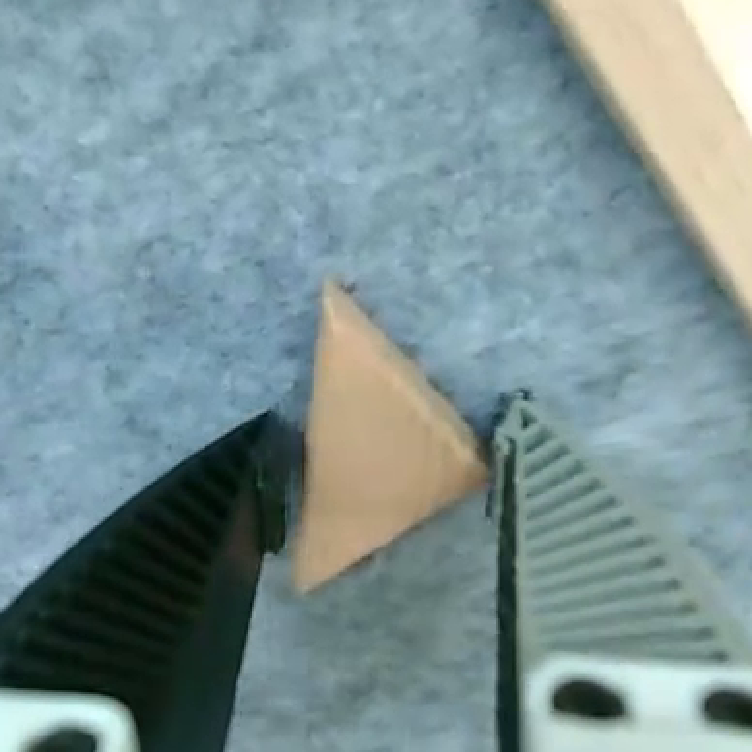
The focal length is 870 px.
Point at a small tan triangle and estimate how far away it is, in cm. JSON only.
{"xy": [373, 444], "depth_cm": 11.2}
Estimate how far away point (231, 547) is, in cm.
10.3
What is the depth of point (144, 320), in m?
0.11
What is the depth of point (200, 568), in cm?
9.7
